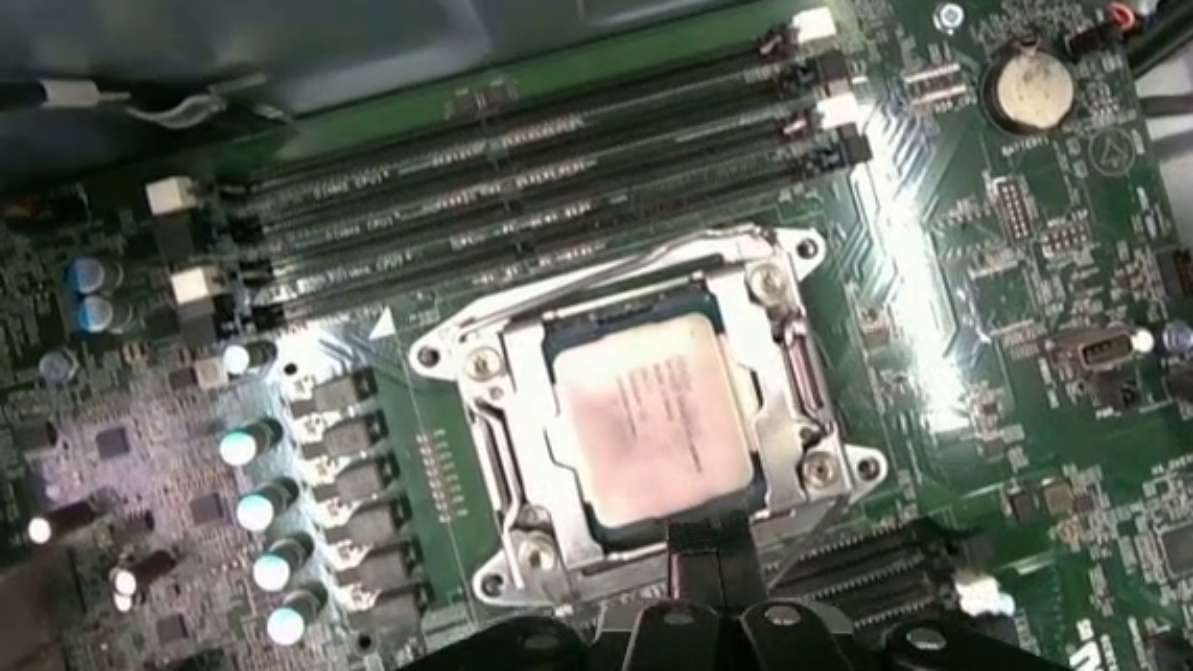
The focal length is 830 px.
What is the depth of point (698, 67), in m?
0.201
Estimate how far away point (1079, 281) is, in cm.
21.0
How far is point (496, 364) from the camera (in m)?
0.191
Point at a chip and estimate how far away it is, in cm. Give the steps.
Pixel: (648, 404)
Edge pixels: (573, 442), (734, 399)
Apparent size = √((734 - 573)² + (442 - 399)²) = 167 px
Real size ≈ 3.9 cm
Depth = focal length · real size / apparent size = 830 · 3.9 / 167 = 19.4 cm
